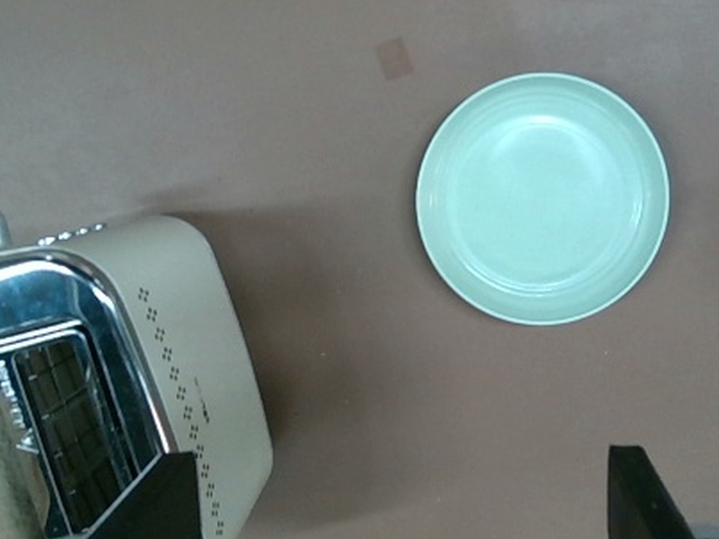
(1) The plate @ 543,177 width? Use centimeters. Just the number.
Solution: 20.0
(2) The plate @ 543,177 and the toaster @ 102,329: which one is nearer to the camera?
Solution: toaster
